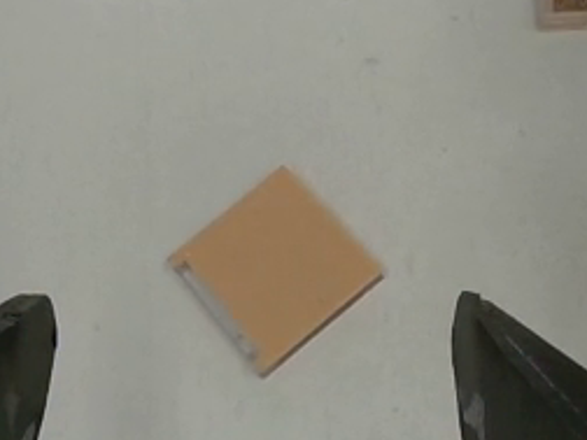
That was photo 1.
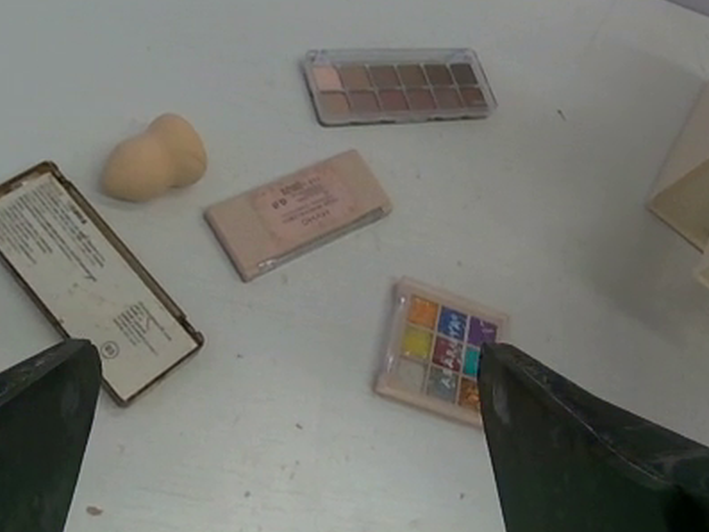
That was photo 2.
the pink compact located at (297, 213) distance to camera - 39.8 cm.
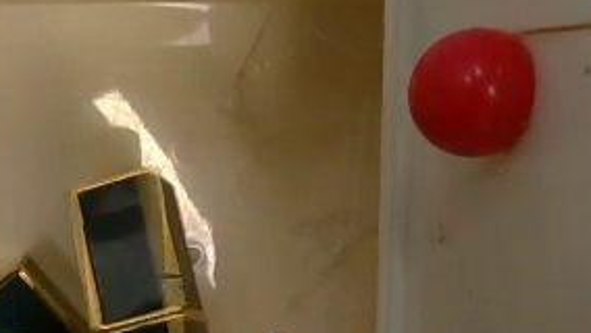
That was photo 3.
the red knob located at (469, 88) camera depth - 11.8 cm.
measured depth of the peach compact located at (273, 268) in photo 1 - 39.4 cm.
